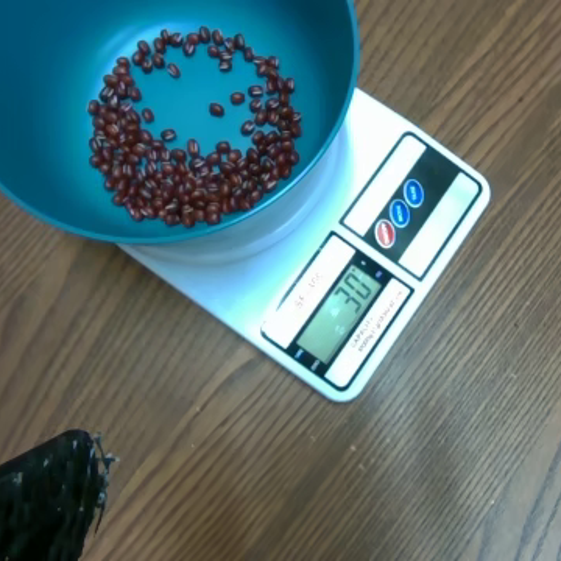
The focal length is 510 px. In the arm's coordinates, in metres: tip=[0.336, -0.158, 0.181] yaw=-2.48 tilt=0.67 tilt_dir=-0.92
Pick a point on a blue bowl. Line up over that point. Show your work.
Blue bowl: at (35, 52)
Spot straight below the gripper: (342, 415)
Gap right in the image ≈ -0.147 m
Gap up in the image ≈ 0.169 m
Image right, in the arm's axes = (cos(yaw), sin(yaw)) = (cos(-2.48), sin(-2.48)) = (-0.789, -0.614)
Image up, in the arm's axes = (-sin(yaw), cos(yaw)) = (0.614, -0.789)
Move = gap right × image right + gap up × image up = -0.147 × (-0.789, -0.614) + 0.169 × (0.614, -0.789) = (0.220, -0.043) m
Goal = tip + move = (0.336, -0.158) + (0.220, -0.043) = (0.556, -0.201) m
Distance to move = √(0.220² + (-0.043)²) = 0.224 m
Lined up to begin with (within 0.02 m)? 0.224 ≥ 0.02, so no
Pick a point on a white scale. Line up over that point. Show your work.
White scale: at (315, 275)
Spot straight below the gripper: (342, 415)
Gap right in the image ≈ -0.015 m
Gap up in the image ≈ 0.074 m
Image right, in the arm's axes = (cos(yaw), sin(yaw)) = (cos(-2.48), sin(-2.48)) = (-0.789, -0.614)
Image up, in the arm's axes = (-sin(yaw), cos(yaw)) = (0.614, -0.789)
Move = gap right × image right + gap up × image up = -0.015 × (-0.789, -0.614) + 0.074 × (0.614, -0.789) = (0.057, -0.049) m
Goal = tip + move = (0.336, -0.158) + (0.057, -0.049) = (0.393, -0.207) m
Distance to move = √(0.057² + (-0.049)²) = 0.075 m
Lined up to begin with (within 0.02 m)? 0.075 ≥ 0.02, so no
